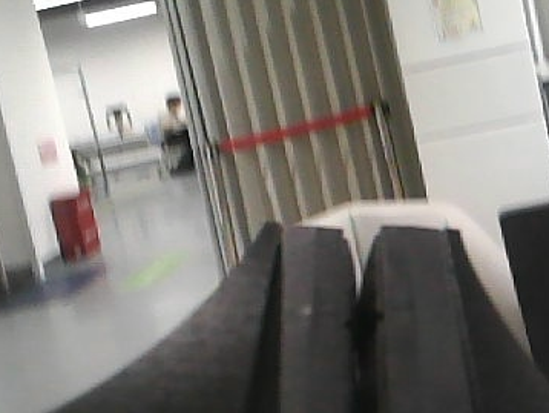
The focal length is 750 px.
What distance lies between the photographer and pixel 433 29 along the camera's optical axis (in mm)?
3268

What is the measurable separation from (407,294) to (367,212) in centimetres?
116.4

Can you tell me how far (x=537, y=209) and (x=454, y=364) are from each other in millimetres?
766

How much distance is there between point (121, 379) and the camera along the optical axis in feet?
0.271

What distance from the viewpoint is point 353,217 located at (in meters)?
1.247

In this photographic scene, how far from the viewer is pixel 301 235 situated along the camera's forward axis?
0.112 meters

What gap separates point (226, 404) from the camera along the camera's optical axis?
0.079 meters

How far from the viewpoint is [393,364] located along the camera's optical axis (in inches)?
3.34

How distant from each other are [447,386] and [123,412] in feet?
0.107

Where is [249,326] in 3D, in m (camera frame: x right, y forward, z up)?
(-0.003, 0.091, -0.014)

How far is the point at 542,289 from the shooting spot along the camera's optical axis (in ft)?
2.644

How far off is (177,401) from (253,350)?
1.1cm

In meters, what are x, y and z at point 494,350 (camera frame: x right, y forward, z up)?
(0.025, 0.087, -0.016)

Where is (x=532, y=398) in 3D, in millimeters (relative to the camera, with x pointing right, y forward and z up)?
(27, 80, -20)

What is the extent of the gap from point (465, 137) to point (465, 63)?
0.337 metres

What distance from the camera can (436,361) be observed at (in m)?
0.085

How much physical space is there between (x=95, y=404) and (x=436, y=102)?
3.388 meters

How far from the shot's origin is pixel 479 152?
3358 mm
